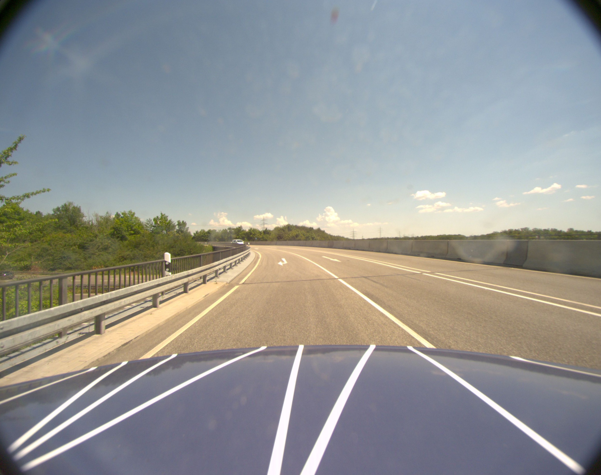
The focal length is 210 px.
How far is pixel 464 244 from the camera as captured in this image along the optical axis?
12.2 meters

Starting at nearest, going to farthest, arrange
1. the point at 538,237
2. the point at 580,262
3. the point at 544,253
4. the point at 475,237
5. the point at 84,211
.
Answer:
the point at 580,262
the point at 544,253
the point at 538,237
the point at 475,237
the point at 84,211

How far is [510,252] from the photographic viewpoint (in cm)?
965

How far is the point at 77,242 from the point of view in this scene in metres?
54.4

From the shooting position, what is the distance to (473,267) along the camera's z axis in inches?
401

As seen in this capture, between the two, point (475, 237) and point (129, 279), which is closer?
point (129, 279)

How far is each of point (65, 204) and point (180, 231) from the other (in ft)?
135

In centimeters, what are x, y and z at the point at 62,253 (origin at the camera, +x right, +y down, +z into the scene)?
(-5747, 325, 5078)

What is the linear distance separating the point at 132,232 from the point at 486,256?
79082mm

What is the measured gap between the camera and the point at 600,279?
667 centimetres

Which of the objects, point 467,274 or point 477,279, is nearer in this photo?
point 477,279

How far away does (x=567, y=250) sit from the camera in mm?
7691

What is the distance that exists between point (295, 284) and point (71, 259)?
231 feet

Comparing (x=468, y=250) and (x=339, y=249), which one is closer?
(x=468, y=250)

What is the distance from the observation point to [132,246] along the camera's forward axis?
2231 inches

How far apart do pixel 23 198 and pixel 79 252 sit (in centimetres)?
6421

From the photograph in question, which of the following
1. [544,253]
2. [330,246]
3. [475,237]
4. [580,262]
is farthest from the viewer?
[330,246]

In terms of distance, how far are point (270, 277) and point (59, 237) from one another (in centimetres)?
7773

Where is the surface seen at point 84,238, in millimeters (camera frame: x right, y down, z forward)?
(-57533, -346, 56048)

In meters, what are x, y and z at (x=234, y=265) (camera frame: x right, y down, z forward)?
(-4.36, 1.68, 13.78)

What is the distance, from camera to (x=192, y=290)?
7.08m

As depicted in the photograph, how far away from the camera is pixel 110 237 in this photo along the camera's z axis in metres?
57.9

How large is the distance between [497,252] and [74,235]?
88974mm
